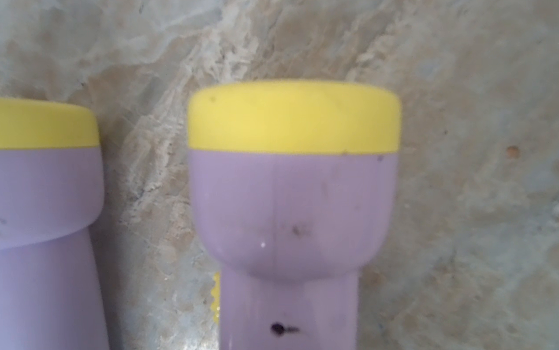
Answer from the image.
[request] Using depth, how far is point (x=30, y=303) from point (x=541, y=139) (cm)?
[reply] ~15.4 cm
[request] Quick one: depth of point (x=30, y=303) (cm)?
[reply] ~8.2 cm
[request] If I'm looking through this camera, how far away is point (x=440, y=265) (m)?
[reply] ~0.093 m
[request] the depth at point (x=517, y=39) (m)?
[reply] ~0.087 m
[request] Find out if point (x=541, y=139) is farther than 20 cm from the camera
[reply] no
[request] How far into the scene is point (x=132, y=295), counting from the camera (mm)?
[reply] ~113 mm
